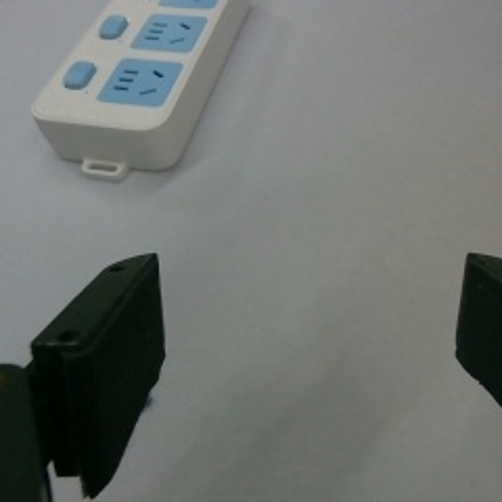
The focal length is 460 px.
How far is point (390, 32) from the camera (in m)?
0.295
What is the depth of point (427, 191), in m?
0.218
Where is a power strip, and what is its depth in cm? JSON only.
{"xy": [149, 78], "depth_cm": 22.4}
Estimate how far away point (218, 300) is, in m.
0.188
